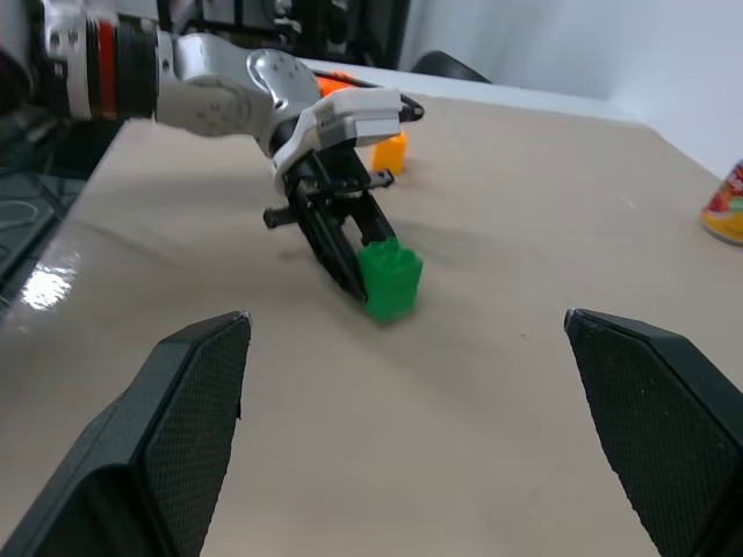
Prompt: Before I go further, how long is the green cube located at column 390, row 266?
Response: About 5.2 centimeters

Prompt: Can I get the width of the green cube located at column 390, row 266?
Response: About 3.7 centimeters

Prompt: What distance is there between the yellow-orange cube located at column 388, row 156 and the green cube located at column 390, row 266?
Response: About 20.2 centimeters

